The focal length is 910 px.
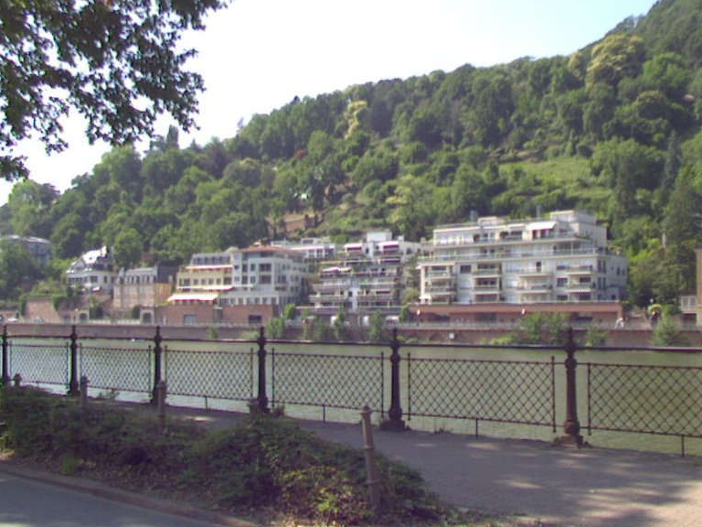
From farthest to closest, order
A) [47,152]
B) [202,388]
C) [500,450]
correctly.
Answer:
[47,152] > [202,388] > [500,450]

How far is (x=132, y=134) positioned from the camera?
23.5m

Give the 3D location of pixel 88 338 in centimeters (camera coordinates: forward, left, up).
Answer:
(1629, 473, -133)

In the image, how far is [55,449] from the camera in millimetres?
9496

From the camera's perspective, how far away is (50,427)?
31.7 feet

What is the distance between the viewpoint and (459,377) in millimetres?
11057

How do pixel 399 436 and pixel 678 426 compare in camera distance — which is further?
pixel 399 436

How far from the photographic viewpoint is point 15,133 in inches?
1010

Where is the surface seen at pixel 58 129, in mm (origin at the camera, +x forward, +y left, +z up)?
(24750, 7964, 3533)

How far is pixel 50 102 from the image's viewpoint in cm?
2398

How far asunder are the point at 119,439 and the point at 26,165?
23022 mm

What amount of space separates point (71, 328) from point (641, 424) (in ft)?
35.2

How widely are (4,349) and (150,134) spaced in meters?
7.48

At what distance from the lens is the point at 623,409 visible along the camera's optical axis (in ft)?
31.7

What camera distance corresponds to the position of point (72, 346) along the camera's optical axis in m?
16.6

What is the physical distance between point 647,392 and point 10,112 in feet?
69.9

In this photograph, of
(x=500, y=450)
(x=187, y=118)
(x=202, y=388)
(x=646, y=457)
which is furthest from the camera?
(x=187, y=118)

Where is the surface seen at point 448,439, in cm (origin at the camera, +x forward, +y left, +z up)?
(1091, -117, -206)

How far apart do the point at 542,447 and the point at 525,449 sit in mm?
206

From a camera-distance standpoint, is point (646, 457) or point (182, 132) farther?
point (182, 132)

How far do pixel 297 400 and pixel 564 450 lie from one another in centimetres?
441

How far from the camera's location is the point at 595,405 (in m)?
10.1

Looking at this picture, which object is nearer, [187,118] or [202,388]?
[202,388]
